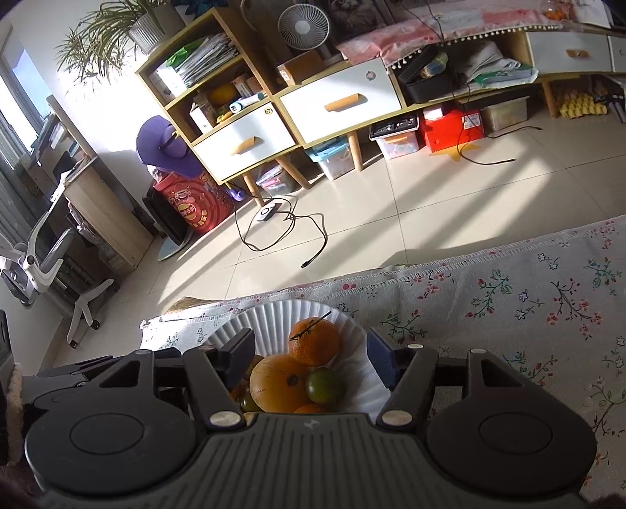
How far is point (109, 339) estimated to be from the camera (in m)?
1.189

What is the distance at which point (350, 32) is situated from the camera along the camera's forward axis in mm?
815

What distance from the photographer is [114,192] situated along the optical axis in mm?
1487

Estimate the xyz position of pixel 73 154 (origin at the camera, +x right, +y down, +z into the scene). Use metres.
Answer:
(-1.490, -0.701, 1.274)

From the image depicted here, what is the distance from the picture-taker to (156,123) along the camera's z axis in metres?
1.010

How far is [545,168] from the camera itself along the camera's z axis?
622 millimetres

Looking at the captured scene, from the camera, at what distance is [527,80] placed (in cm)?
59.1

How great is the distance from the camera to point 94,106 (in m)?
1.052

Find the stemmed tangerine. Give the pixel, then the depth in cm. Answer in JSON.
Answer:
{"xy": [314, 340], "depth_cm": 19.7}

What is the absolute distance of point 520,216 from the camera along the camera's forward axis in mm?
583

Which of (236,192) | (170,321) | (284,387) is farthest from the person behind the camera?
(236,192)

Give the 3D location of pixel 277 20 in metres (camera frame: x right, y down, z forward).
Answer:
(-0.110, -0.830, 0.720)

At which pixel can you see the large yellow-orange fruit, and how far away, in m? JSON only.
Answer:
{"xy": [279, 386], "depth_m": 0.193}

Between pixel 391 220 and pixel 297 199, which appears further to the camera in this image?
pixel 297 199

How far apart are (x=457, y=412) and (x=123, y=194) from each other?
1.968 m

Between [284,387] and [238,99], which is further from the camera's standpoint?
[238,99]

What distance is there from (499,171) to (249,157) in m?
0.852

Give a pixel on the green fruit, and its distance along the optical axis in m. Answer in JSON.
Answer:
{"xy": [325, 386], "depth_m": 0.186}

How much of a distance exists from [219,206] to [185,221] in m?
0.208

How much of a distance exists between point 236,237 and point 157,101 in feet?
2.071
